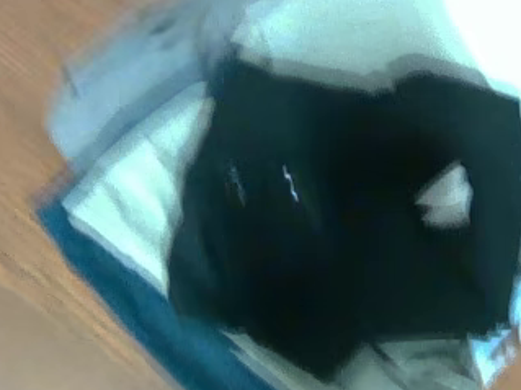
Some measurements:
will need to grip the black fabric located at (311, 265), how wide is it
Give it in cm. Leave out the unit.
19.6
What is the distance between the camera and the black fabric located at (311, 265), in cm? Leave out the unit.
29.7
